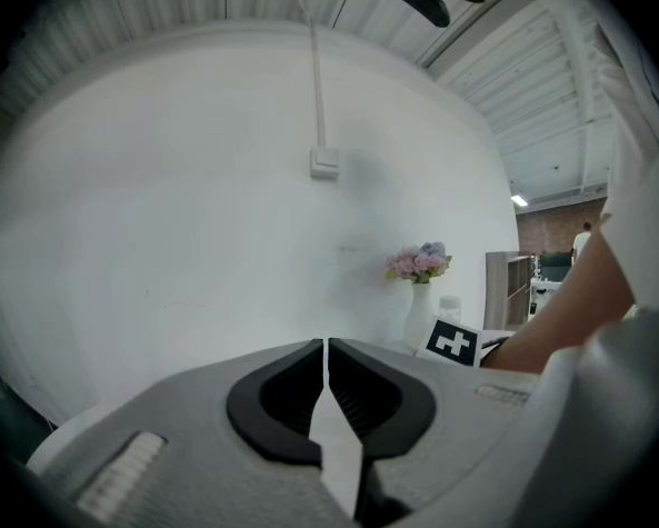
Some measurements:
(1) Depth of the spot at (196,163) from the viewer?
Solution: Close to 14.3 inches.
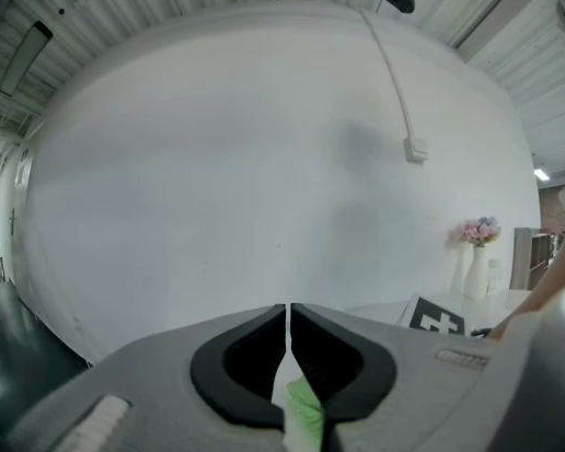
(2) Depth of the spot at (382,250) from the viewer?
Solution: Close to 20.1 inches.
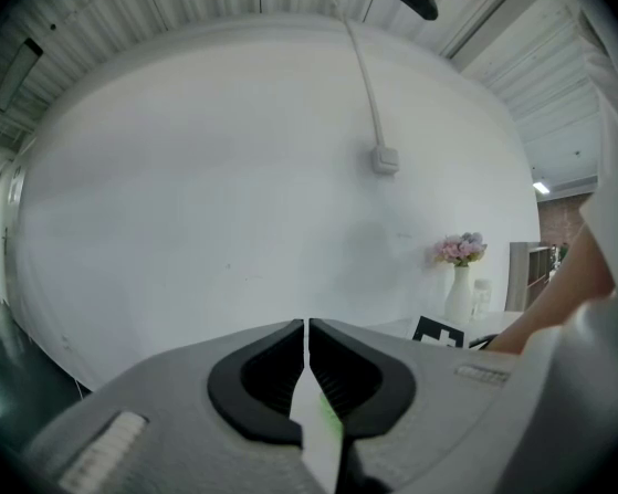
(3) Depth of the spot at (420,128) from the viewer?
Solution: Close to 22.5 inches.
